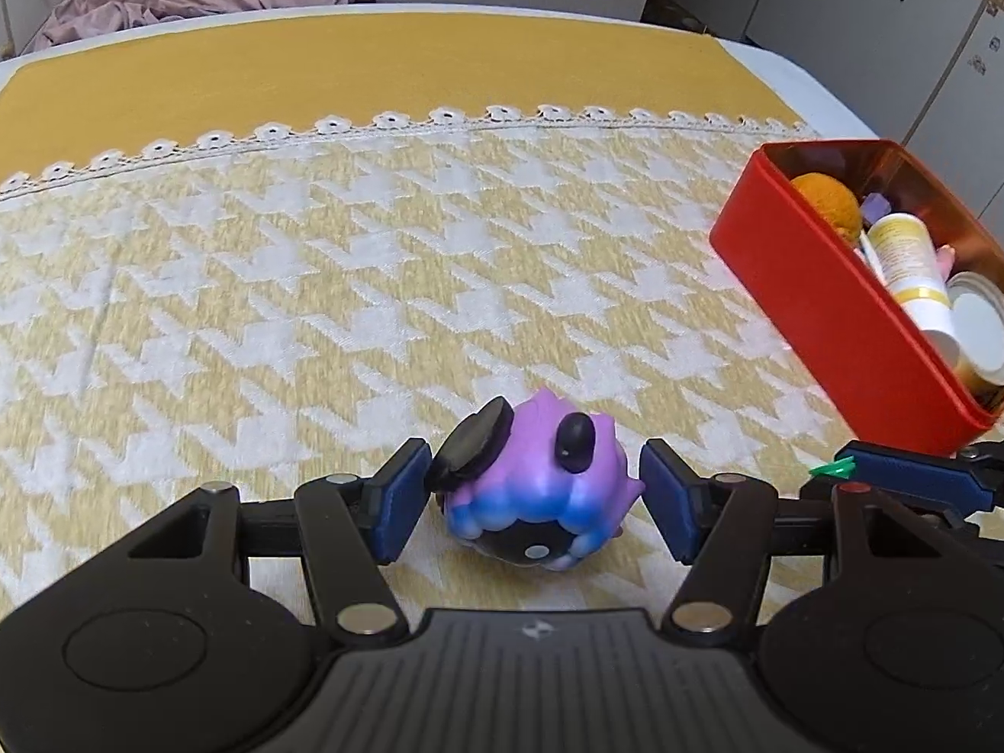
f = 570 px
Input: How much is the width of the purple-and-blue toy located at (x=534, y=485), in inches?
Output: 1.9 in
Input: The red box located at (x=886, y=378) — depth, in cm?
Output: 22.5 cm
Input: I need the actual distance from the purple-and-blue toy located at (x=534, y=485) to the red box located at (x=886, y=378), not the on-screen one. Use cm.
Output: 18.9 cm
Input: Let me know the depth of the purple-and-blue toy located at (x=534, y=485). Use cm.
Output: 12.5 cm
